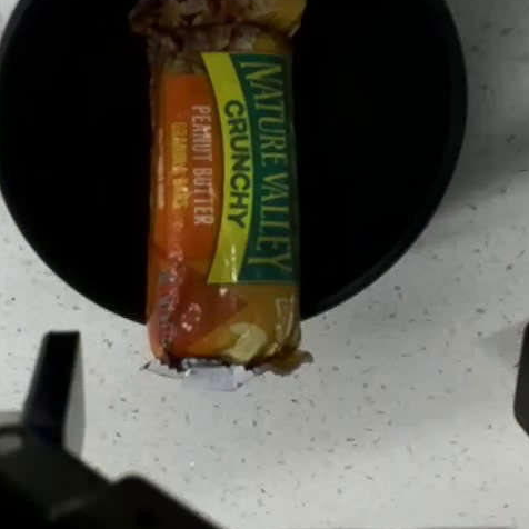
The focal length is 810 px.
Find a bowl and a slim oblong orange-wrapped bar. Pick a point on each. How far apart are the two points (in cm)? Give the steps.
Bowl: at (380, 80), depth ~ 23.1 cm
Slim oblong orange-wrapped bar: at (217, 19), depth ~ 23.2 cm
Offset across the image ~ 5.0 cm
Depth offset = 23.2 - 23.1 = 0.1 cm
Straight-line distance = sqrt(offset across the image**2 + depth offset**2) = sqrt(5.0**2 + 0.1**2) = 5.0 cm
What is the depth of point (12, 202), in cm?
21.6
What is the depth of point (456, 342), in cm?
31.5
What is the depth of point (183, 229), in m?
0.216
